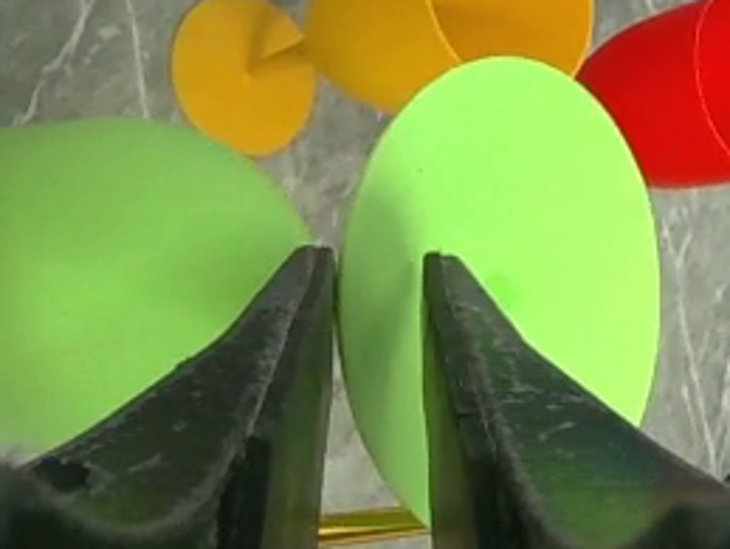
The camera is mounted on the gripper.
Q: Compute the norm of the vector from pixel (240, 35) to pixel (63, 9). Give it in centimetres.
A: 8.2 centimetres
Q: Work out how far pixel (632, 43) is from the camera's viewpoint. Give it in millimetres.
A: 455 millimetres
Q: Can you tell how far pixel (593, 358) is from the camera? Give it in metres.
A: 0.183 metres
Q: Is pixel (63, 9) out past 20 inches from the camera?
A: No
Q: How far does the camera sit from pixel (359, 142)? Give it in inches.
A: 20.8 inches
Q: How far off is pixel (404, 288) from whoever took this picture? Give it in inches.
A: 6.2 inches
